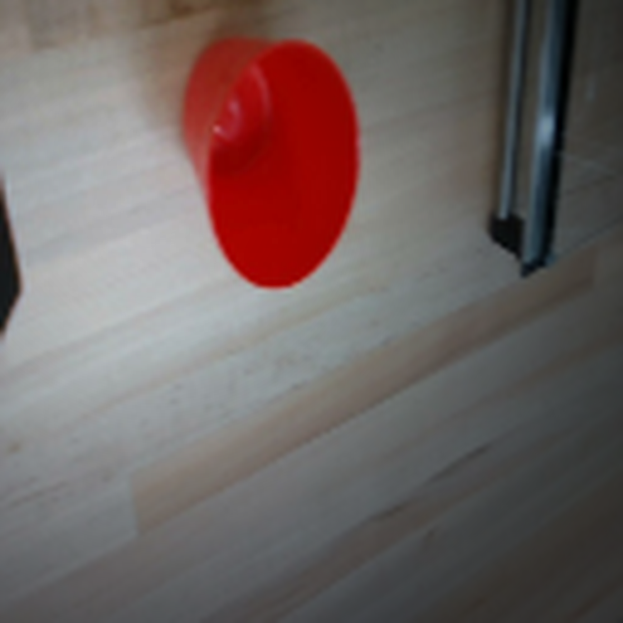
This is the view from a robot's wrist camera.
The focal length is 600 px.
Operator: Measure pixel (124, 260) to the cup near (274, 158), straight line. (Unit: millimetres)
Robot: 90 mm
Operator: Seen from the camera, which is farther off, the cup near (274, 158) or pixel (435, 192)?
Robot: pixel (435, 192)
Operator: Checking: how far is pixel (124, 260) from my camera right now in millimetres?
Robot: 322 mm
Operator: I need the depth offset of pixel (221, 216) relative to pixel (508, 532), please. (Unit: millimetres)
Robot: -292 mm
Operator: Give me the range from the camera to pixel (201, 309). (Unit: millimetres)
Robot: 351 mm
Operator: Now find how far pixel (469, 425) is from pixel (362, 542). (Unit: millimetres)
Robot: 117 mm
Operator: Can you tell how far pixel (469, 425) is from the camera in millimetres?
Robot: 508 mm
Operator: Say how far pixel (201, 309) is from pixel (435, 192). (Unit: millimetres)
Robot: 172 mm
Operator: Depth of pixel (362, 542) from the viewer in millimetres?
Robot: 482 mm
